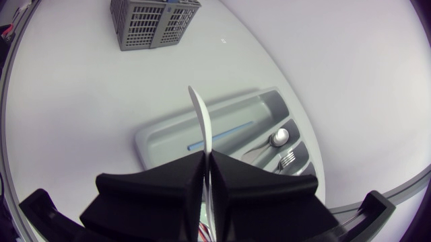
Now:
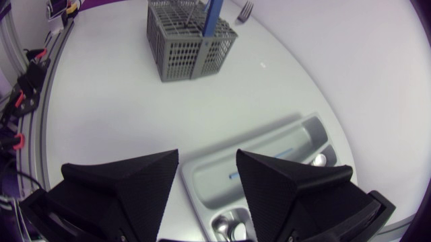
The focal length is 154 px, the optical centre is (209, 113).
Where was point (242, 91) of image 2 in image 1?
[200, 62]
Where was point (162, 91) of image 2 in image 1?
[120, 59]
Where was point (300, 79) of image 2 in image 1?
[260, 59]
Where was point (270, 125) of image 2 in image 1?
[229, 97]
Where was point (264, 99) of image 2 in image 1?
[223, 72]
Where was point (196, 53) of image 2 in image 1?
[158, 19]
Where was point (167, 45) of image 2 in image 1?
[130, 9]
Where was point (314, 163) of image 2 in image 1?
[277, 136]
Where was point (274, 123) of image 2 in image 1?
[233, 95]
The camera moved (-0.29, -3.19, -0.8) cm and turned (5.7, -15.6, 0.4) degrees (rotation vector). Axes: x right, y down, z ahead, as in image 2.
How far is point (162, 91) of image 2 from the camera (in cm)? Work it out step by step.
In image 1: (120, 59)
Lens distortion: too large to triangulate
Depth ≈ 30.1 cm
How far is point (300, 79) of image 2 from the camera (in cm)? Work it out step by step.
In image 1: (260, 59)
Lens distortion: too large to triangulate
Depth ≈ 49.4 cm
